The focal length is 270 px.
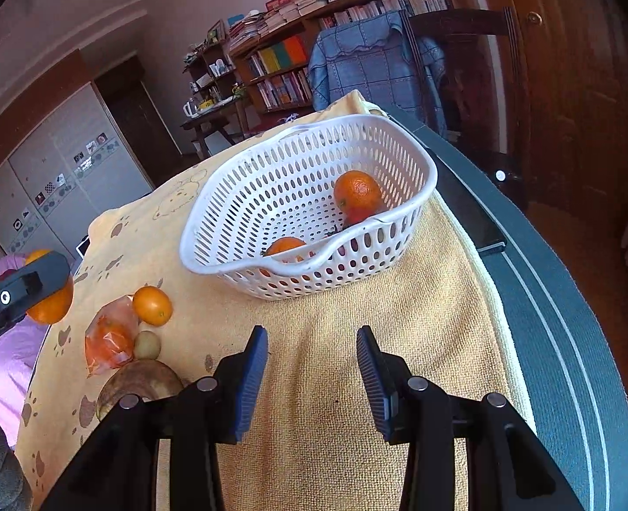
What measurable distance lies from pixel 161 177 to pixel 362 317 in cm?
454.3

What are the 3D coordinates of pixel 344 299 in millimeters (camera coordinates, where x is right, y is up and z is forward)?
(21, -30, 181)

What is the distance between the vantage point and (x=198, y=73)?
2167 millimetres

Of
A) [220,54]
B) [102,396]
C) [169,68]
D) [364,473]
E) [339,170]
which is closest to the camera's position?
[364,473]

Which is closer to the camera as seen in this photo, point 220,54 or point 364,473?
point 364,473

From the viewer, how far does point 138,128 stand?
12.279 ft

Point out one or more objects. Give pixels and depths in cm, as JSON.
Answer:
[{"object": "white basket", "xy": [233, 188], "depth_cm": 24.3}]

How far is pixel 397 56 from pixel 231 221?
96.7 cm

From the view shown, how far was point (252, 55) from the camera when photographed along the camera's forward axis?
4.991 feet

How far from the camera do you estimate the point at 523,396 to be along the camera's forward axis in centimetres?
9.2

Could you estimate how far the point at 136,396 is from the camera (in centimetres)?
6.4

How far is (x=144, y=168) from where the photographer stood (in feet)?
10.854

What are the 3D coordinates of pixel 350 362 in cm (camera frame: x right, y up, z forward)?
(2.1, -6.2, 14.7)

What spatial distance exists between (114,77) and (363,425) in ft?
18.426

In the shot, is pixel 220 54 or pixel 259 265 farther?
pixel 220 54

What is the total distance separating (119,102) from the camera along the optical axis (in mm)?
3298

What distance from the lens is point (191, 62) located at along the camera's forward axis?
1996 millimetres

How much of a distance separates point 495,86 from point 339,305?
1.302 meters
